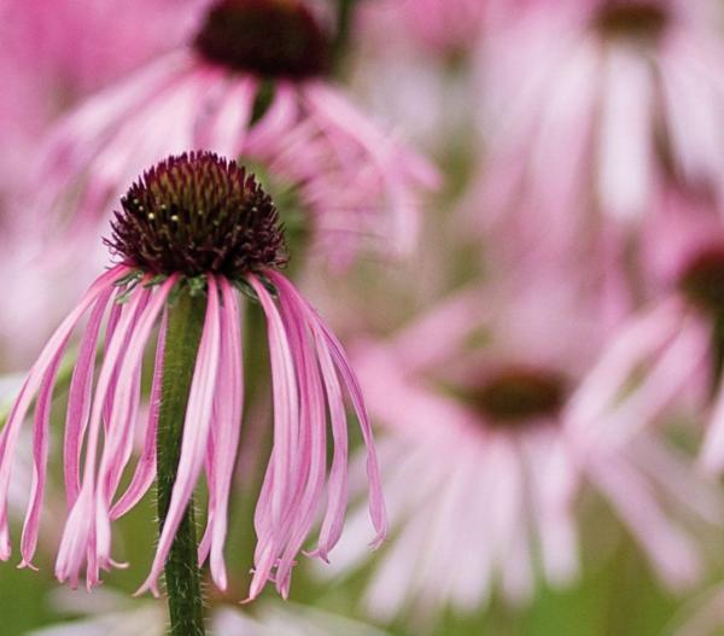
Q: What is the true 3D distance from the flower center disc near (x=197, y=220) to the drooping pink petal near (x=281, y=444), in centimeters? A rough figure will do. Answer in JSON.
A: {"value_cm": 5}
Q: At what distance from the camera does the flower center disc near (x=197, y=220) appear, in centimeters? A rough figure will do. Answer in JSON.
A: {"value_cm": 36}
Q: wondering how long the drooping pink petal near (x=281, y=444) is
I need it in centimeters. A rough figure will do. Answer in JSON.
A: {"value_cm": 4}
Q: teleop here, will the flower center disc near (x=197, y=220) fit between the pads at 1 cm open? Answer in JSON.
A: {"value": false}
